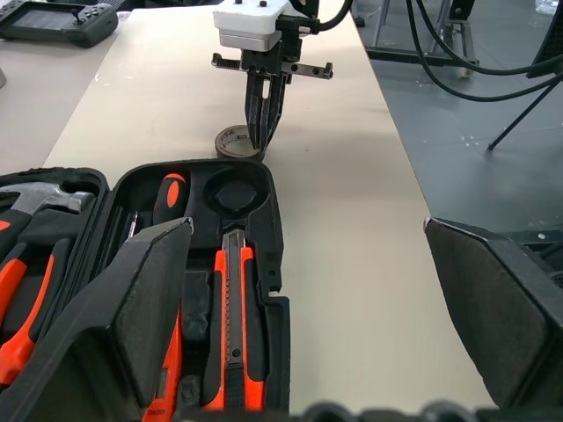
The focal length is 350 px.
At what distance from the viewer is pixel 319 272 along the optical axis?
0.898 ft

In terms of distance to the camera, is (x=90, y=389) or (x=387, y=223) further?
(x=387, y=223)

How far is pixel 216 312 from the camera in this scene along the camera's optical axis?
0.770ft

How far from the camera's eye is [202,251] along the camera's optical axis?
0.271 m

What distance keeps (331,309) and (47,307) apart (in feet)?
0.647

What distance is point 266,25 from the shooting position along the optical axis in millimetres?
246

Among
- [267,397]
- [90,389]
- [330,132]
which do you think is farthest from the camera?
[330,132]

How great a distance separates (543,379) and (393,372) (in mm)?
181

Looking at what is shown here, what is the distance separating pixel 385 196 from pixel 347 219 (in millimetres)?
46

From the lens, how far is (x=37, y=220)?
28.8 cm

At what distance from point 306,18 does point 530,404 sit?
284 millimetres

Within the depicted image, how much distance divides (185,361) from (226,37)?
0.233m

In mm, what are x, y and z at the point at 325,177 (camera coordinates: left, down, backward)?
(-42, -34, -338)

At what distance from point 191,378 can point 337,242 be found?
0.491 ft

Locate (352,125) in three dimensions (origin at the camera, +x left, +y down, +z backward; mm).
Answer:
(-79, -98, -389)

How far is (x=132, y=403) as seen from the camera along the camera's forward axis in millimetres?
69

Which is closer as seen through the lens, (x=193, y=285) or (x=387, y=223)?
(x=193, y=285)

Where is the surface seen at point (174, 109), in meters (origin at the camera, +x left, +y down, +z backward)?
(0.131, -0.127, -0.427)

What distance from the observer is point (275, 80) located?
0.304 m

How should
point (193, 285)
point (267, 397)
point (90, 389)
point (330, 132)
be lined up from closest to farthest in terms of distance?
point (90, 389) < point (267, 397) < point (193, 285) < point (330, 132)

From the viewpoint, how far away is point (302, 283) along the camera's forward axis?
0.882ft

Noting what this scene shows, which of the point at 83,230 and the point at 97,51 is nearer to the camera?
the point at 83,230

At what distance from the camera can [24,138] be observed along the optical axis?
16.13 inches
